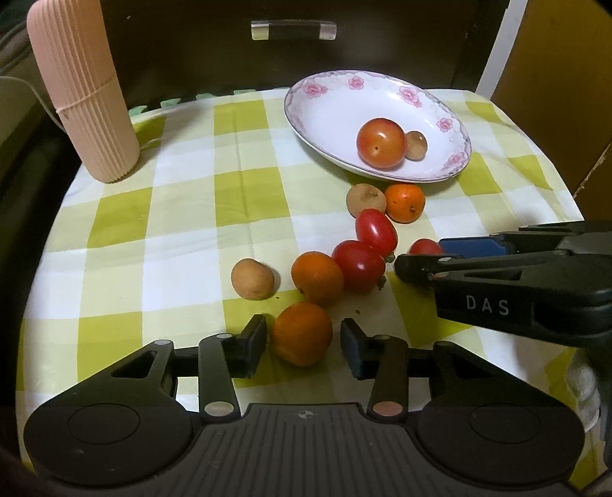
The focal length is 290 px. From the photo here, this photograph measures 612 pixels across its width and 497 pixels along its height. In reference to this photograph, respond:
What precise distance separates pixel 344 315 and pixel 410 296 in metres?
0.051

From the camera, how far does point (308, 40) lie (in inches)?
10.13

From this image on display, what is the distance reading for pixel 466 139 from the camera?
234mm

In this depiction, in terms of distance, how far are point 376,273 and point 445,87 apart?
1.099 feet

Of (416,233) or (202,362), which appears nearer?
(202,362)

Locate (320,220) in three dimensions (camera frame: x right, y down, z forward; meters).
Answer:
(0.012, -0.030, 0.217)

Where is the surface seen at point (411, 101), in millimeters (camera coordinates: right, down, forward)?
(124, -185, 282)

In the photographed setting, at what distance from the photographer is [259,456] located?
0.046 meters

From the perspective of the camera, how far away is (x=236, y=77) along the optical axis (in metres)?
0.285

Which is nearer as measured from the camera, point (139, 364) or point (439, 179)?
point (139, 364)

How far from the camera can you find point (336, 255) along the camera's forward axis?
0.179 meters

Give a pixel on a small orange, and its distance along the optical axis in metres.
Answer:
(302, 333), 0.146 metres

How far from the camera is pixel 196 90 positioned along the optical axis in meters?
0.289

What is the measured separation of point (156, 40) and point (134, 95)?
8.0 cm

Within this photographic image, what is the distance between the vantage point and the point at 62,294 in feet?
0.524

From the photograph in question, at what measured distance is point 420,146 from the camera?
0.233m

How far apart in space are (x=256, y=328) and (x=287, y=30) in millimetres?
293

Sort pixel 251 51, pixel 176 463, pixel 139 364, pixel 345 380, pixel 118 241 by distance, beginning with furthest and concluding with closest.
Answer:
pixel 251 51
pixel 118 241
pixel 345 380
pixel 139 364
pixel 176 463
